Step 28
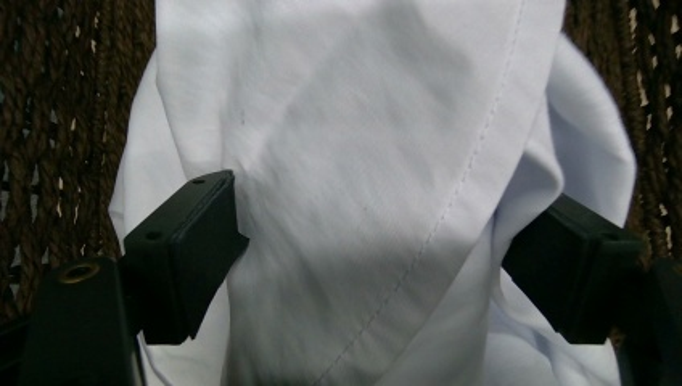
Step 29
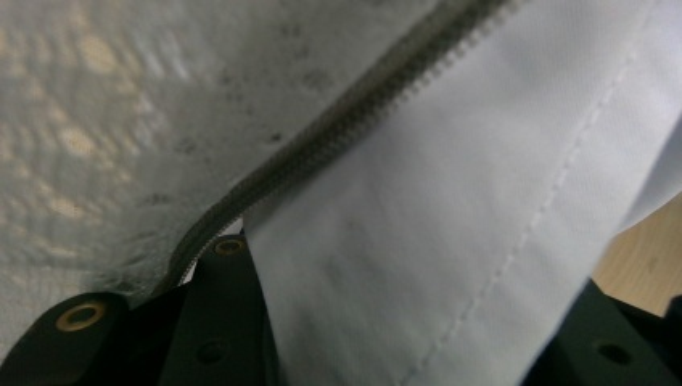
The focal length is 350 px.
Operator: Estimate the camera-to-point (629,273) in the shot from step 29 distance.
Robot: About 20.8 centimeters
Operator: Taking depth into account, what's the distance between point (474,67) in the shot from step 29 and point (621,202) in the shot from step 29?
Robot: About 3.2 centimeters
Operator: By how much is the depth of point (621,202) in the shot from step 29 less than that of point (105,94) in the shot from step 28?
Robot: 10.5 centimeters
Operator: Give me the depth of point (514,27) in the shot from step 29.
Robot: About 6.0 centimeters
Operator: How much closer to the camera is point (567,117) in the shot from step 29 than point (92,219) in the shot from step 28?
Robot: 9.6 centimeters
